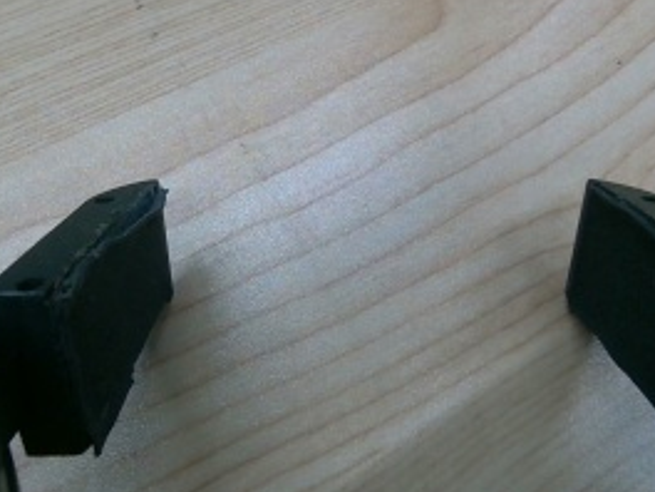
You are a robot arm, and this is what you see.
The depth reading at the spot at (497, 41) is 128 mm.
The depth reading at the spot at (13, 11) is 131 mm.
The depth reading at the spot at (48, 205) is 111 mm.
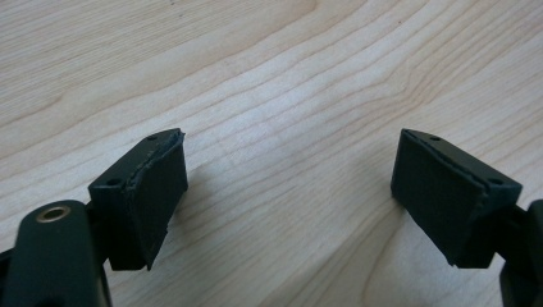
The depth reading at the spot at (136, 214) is 64 mm.
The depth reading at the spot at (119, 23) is 137 mm.
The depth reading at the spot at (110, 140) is 111 mm.
